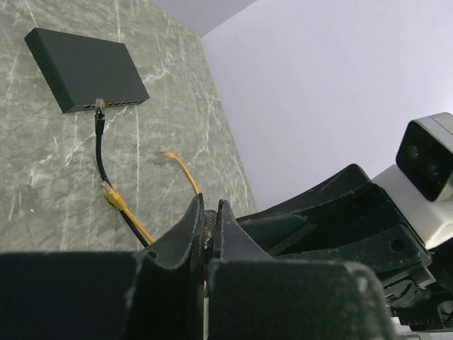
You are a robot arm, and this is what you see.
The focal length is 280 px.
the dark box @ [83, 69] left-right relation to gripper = left
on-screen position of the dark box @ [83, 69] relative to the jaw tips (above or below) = above
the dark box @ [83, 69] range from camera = 0.37 m
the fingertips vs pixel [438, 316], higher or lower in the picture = higher
